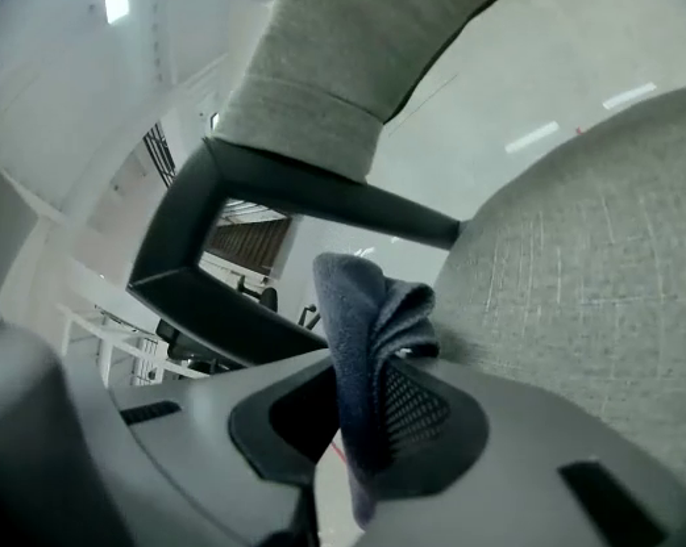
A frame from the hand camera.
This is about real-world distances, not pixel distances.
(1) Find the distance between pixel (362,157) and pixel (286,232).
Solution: 422.3 cm
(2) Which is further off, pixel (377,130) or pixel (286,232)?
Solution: pixel (286,232)
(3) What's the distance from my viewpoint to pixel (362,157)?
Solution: 13.1 cm
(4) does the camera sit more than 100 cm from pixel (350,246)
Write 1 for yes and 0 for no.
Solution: 1
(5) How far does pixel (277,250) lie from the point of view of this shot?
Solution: 397.7 cm
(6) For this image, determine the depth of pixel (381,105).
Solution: 11.5 cm
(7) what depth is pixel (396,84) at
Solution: 10.7 cm
